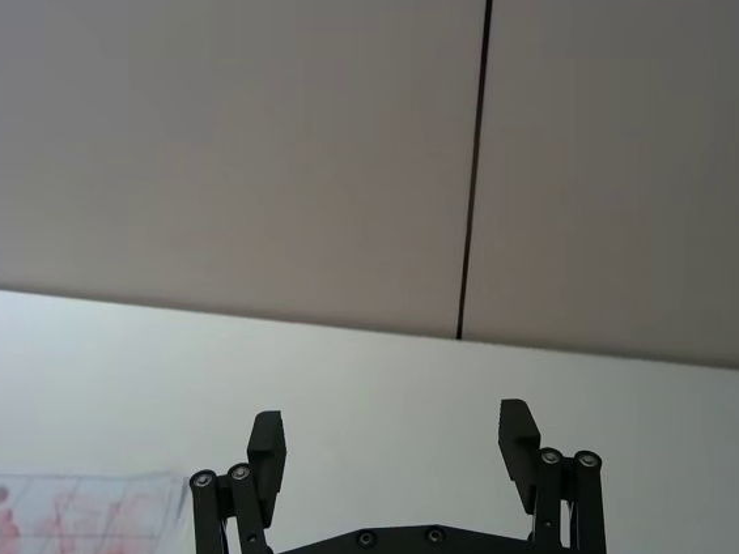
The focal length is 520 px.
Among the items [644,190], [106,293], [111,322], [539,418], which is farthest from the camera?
[106,293]

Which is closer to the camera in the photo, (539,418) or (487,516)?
(487,516)

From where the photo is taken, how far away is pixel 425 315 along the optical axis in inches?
17.43

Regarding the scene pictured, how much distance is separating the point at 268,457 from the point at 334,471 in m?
0.20

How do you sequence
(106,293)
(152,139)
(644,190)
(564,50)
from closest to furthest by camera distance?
(564,50) < (644,190) < (152,139) < (106,293)

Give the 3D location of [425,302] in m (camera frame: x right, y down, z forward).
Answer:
(0.048, 0.022, 0.435)

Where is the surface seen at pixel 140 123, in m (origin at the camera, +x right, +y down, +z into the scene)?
(-0.173, -0.116, 0.393)

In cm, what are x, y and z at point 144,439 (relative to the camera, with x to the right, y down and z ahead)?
(-15.8, 11.5, 36.0)

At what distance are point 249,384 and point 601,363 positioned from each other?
0.926 ft

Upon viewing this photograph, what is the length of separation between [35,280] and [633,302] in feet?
1.80

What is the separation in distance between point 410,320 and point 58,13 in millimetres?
344

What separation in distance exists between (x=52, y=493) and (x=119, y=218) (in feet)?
0.74

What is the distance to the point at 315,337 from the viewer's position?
0.45 metres

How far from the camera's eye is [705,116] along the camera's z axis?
31.2 cm

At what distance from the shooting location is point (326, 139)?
0.37 meters

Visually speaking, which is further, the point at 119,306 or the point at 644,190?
the point at 119,306

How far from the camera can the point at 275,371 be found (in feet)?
1.36

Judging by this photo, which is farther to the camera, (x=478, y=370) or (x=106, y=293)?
(x=106, y=293)

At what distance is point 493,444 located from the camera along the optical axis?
1.166 ft

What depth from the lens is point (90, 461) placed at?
344 millimetres

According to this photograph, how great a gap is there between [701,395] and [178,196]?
44.0cm

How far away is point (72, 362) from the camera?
0.42m

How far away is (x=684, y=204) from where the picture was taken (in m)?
0.34
